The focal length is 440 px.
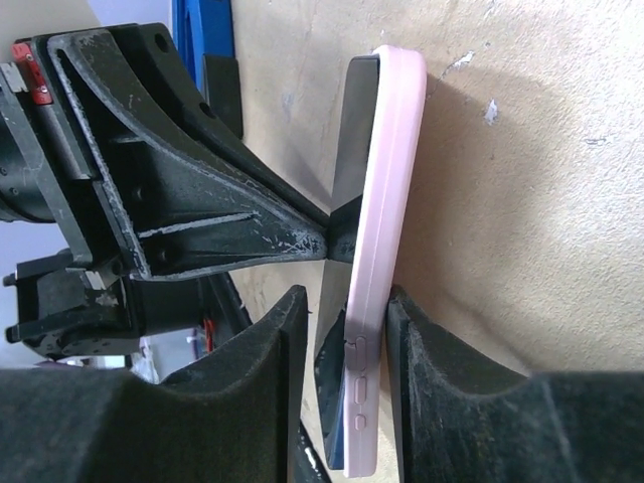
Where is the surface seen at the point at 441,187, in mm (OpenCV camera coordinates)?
(43, -19, 155)

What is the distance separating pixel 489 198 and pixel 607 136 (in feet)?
0.130

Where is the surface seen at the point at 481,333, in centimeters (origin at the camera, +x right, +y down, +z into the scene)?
(5.4, 3.1, 14.5)

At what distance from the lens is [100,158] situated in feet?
0.560

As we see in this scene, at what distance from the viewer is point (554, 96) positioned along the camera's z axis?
11.4 cm

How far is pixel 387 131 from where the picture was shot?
112mm

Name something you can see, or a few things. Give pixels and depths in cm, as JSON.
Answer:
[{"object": "case", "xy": [383, 201], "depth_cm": 11.8}]

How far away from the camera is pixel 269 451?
0.223 feet

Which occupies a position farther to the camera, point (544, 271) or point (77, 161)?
point (77, 161)

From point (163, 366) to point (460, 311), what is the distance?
0.701 metres

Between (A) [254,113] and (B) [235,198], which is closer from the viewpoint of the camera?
(B) [235,198]

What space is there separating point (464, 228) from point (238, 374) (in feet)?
0.328

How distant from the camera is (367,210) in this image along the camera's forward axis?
0.392 feet

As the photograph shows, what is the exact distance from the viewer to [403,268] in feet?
0.588

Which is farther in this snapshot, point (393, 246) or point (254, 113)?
point (254, 113)

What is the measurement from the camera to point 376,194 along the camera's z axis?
4.63 inches

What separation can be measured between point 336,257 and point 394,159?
0.066 meters

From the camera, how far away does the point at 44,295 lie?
0.352 m
